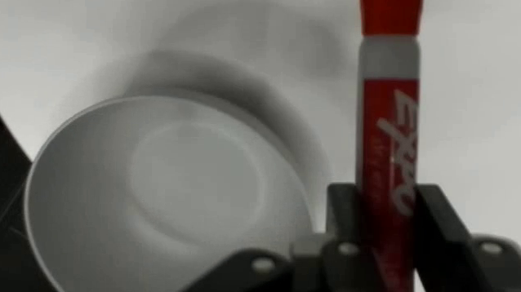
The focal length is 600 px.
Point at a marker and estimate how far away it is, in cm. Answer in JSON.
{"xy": [389, 108], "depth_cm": 15.4}
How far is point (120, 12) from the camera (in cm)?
35.6
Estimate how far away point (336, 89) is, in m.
0.363
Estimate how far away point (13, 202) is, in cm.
131.5
